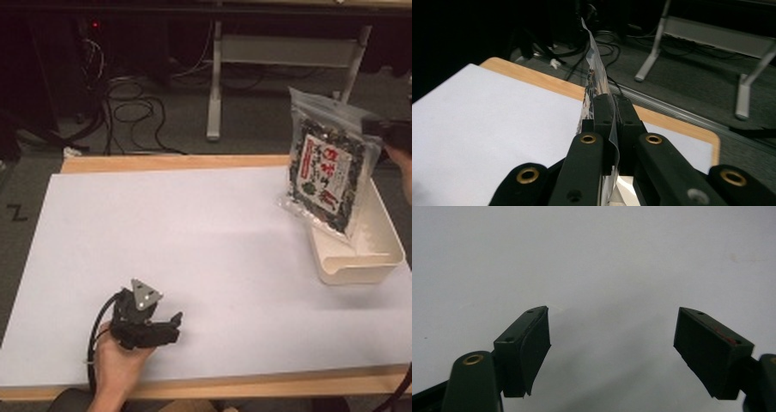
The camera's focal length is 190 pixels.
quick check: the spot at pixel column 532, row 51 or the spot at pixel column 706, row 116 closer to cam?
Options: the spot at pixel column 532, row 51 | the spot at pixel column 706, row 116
the spot at pixel column 706, row 116
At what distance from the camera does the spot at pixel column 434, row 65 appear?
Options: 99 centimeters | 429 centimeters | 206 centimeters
99 centimeters
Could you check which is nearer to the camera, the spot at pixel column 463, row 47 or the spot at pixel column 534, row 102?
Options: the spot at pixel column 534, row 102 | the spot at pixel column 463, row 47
the spot at pixel column 534, row 102
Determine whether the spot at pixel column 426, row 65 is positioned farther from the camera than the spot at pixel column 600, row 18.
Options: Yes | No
No
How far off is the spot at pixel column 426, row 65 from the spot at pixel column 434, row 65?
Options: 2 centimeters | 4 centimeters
4 centimeters
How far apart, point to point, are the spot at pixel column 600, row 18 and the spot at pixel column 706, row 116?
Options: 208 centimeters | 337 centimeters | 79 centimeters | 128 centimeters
128 centimeters
